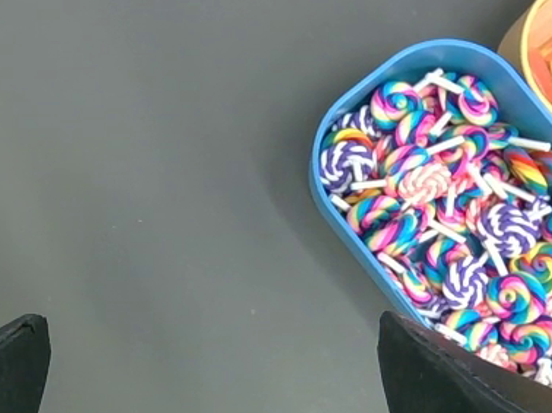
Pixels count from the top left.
- How far forward until the jaws are level with the blue tray at <457, 56>?
Options: 154 mm | 79 mm
- 154 mm
- To get my fingers lined up with the blue tray at <457, 56>, which way and how far do I move sideways?
Options: 111 mm to the right | 111 mm to the left
- 111 mm to the right
